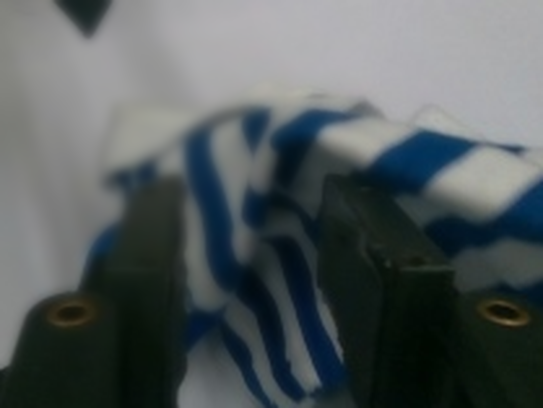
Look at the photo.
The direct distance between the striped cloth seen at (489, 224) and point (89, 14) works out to 4 in.
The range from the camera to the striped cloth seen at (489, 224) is 4 in.
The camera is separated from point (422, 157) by 4 in.
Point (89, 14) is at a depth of 5 in.
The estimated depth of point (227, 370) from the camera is 7 in.
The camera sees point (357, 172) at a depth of 4 in.
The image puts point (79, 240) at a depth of 8 in.
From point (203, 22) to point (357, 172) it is 7 in.
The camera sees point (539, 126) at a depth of 10 in.
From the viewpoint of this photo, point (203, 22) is 10 in away.
